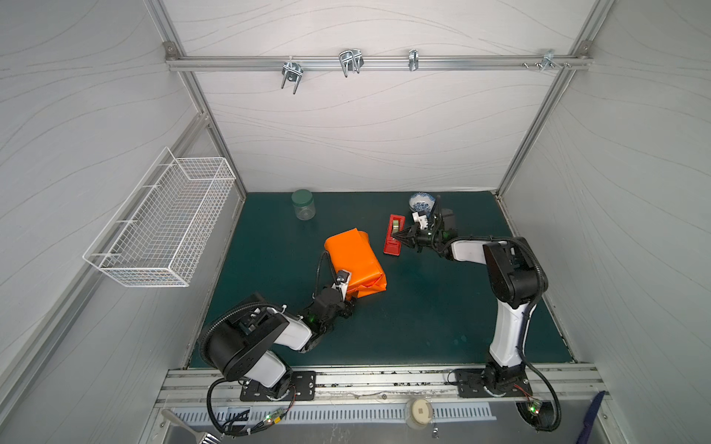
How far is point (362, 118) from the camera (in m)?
0.994
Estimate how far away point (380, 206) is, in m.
1.144
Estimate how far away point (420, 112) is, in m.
0.979
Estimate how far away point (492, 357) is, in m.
0.670
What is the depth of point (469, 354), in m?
0.800
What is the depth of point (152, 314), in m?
0.721
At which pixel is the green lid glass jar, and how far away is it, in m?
(303, 199), 1.077 m
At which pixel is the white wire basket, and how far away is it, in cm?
(166, 232), 70.5 cm
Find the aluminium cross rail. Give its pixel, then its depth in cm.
(173, 62), 78.7 cm
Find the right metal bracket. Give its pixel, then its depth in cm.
(548, 60), 78.6 cm
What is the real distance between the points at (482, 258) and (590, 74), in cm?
69.7
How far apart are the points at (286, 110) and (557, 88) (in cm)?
92.6
